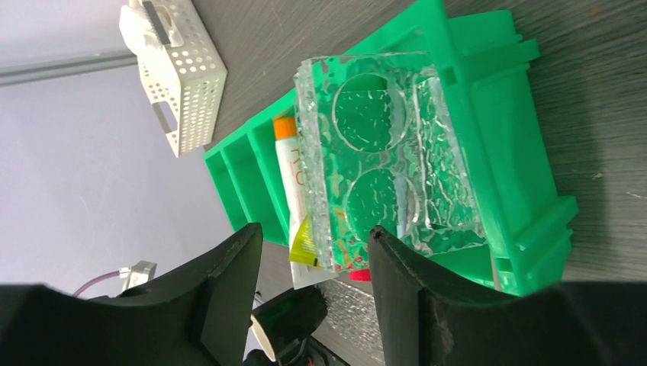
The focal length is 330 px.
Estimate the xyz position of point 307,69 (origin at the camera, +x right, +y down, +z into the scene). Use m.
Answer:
(-0.006, -0.057, 0.160)

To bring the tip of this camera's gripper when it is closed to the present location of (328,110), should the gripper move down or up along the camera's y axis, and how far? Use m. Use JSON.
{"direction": "up", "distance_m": 0.056}

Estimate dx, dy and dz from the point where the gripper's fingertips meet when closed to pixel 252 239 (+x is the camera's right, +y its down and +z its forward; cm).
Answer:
(-2.2, 0.2, -2.5)

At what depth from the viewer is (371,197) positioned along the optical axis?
173mm

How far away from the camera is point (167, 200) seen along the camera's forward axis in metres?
0.86

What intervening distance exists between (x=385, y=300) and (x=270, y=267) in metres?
0.67

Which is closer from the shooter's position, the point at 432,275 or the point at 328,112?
the point at 432,275

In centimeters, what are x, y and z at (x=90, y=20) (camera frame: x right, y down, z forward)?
(-43.2, -31.5, 61.6)

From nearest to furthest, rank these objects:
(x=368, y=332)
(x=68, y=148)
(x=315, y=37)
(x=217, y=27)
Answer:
(x=315, y=37) < (x=368, y=332) < (x=217, y=27) < (x=68, y=148)

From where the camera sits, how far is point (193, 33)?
20.21 inches

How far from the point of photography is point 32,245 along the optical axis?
2.359 ft

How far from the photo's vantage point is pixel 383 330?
112 mm

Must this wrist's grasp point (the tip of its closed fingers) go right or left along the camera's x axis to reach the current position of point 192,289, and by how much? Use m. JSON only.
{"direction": "left", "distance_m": 0.024}

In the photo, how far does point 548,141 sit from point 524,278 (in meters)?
0.09

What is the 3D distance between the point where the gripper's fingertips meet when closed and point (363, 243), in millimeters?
38

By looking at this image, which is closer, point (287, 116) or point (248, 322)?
point (248, 322)

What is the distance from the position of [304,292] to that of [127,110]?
63.9 cm

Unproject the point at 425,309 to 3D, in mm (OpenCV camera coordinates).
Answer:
(22, 25, 68)

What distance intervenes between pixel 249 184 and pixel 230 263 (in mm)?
375

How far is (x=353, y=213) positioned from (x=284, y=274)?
54.3cm

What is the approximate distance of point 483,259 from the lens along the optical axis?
0.611ft

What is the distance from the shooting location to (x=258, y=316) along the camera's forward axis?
19.23 inches

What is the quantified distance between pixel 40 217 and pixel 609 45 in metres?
0.96

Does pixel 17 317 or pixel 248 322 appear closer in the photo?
pixel 17 317

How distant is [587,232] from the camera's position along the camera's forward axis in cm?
18.9

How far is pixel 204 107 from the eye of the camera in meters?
0.58

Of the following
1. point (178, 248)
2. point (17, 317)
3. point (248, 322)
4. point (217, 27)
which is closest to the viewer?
point (17, 317)
